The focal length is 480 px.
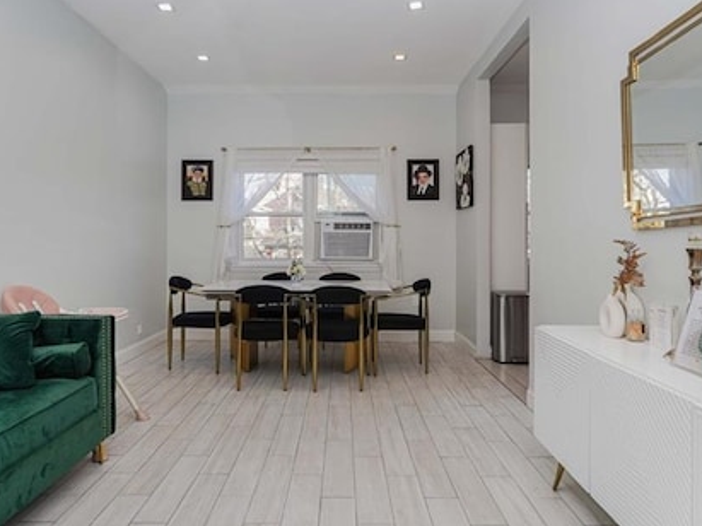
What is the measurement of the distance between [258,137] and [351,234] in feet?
5.41

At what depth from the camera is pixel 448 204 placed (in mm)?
5899

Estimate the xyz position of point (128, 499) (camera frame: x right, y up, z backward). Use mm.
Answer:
(-1044, -1102, -2298)

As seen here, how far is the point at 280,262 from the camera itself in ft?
19.4

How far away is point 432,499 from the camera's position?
2.35 m

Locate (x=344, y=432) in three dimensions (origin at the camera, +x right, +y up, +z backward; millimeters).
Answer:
(-50, -1067, -3133)

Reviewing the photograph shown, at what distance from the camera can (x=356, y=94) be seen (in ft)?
19.0

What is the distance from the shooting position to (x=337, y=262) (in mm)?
5945

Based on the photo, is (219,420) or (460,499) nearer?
(460,499)

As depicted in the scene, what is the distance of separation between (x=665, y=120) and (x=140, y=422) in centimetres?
340

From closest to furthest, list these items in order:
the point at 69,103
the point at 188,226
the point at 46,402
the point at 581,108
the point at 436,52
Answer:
the point at 46,402 → the point at 581,108 → the point at 69,103 → the point at 436,52 → the point at 188,226

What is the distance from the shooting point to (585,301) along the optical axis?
2806 millimetres

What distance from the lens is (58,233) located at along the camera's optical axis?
11.8 feet

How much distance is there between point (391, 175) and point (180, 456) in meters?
4.01

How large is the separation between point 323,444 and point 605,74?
8.49 ft

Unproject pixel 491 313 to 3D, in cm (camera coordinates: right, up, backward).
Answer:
(144, -51, -509)

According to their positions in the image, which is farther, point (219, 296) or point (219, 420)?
point (219, 296)

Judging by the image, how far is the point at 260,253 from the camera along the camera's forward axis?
5.96 meters

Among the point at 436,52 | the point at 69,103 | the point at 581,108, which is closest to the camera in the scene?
the point at 581,108

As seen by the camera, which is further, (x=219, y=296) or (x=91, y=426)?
(x=219, y=296)

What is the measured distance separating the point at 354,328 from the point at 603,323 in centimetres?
207

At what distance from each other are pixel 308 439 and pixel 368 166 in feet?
11.9

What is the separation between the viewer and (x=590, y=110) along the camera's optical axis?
8.89 feet
